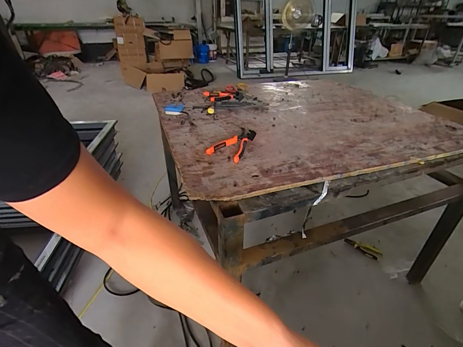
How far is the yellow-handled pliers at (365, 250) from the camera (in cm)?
140.3
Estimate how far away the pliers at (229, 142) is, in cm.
77.6
